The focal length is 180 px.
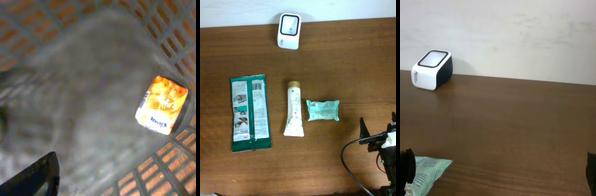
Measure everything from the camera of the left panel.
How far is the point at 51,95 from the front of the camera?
0.294 meters

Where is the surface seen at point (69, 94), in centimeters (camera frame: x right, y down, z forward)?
(-4.3, -0.5, 29.1)

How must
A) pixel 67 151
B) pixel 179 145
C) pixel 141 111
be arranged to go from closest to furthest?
pixel 179 145
pixel 141 111
pixel 67 151

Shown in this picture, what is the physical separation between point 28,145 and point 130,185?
0.168 metres

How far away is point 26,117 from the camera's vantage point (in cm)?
29.7

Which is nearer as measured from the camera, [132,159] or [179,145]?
[179,145]

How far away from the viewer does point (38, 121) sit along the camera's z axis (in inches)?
11.61

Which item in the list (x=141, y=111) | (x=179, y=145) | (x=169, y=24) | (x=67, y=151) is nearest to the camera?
(x=169, y=24)

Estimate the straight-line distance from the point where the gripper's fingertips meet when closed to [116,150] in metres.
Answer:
0.191

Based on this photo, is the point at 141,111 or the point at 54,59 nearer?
the point at 141,111

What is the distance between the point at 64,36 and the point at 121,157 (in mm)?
209

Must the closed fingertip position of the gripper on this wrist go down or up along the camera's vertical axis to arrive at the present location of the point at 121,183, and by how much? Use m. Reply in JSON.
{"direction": "down", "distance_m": 0.093}

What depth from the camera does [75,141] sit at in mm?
286

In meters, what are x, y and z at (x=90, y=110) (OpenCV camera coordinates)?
(-0.011, 0.020, 0.286)

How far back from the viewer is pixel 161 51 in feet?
0.864

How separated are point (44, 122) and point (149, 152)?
17.2cm

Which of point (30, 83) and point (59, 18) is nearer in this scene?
point (59, 18)

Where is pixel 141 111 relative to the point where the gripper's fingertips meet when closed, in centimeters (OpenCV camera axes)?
(5.1, -1.3, 16.7)

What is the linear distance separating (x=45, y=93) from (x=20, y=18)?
0.117m

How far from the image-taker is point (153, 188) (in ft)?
0.658

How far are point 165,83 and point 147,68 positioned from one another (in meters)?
0.042

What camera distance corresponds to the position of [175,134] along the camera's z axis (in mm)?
262

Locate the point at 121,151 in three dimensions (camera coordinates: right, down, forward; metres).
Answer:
(0.038, 0.084, 0.277)

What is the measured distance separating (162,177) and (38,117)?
8.02 inches

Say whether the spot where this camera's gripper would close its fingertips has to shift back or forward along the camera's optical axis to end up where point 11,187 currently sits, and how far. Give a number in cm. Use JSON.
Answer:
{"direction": "back", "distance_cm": 2.8}

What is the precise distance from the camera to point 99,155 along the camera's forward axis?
0.922ft

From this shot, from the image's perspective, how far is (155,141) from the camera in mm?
269
